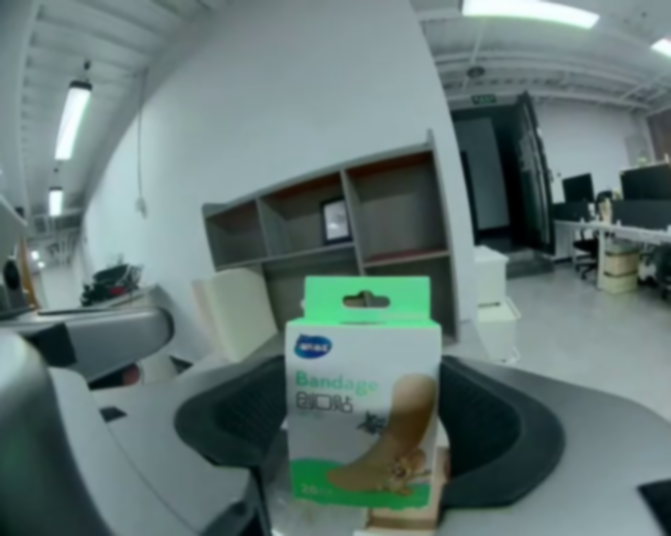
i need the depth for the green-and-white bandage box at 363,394 3.1 inches
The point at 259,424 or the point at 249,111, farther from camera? the point at 249,111
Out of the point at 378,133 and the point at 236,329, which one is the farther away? the point at 236,329
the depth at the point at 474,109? 77.0 inches
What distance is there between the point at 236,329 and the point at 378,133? 30.3 inches
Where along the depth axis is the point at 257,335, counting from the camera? 29.6 inches
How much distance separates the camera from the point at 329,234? 25.6 inches
